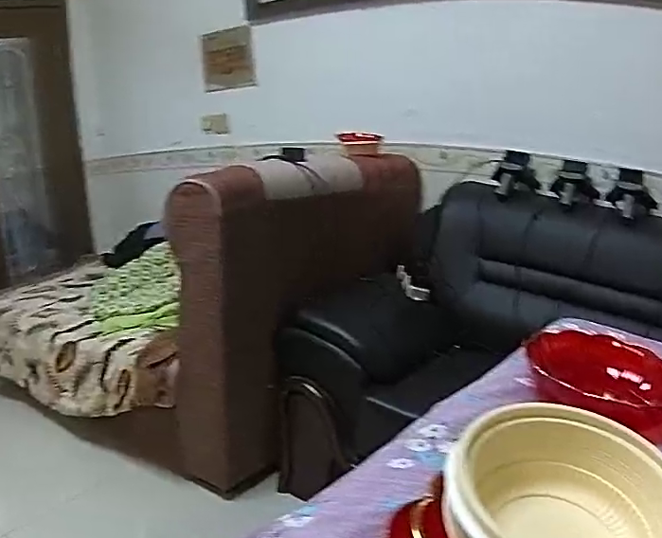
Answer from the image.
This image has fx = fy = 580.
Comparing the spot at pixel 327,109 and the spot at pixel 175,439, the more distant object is the spot at pixel 327,109.
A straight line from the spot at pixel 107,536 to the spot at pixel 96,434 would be two feet long.
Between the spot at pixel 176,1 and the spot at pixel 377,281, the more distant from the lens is the spot at pixel 176,1.
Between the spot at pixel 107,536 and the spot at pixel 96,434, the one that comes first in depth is the spot at pixel 107,536.
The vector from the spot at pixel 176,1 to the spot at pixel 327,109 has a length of three feet.
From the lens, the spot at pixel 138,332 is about six feet away.
